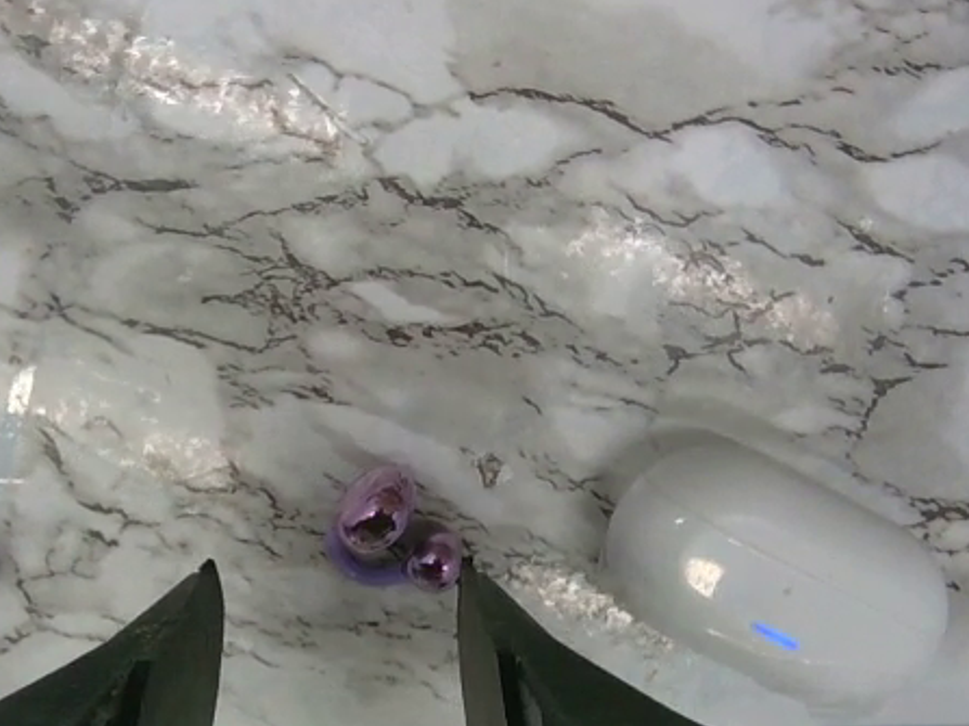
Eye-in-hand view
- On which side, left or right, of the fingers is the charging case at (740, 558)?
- right
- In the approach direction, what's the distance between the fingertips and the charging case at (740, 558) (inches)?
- 0.3 inches
